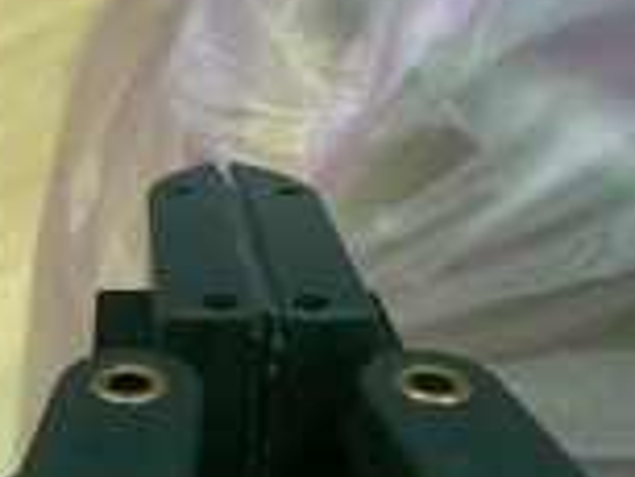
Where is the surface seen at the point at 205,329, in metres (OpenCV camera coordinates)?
(-0.011, 0.009, 0.086)

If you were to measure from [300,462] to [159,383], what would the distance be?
0.019 metres

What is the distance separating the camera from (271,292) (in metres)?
0.092

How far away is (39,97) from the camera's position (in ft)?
1.391

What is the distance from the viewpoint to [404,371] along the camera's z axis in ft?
0.270

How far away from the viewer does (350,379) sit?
0.088 meters

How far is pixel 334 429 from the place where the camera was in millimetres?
89

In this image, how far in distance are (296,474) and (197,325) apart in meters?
0.018

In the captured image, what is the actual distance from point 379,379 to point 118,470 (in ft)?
0.085

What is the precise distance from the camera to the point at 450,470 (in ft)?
0.224

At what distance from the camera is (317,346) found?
0.087m

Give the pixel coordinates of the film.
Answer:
(271, 76)

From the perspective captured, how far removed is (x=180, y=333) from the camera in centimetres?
8.5

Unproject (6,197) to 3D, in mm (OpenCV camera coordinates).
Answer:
(-134, -18, 372)
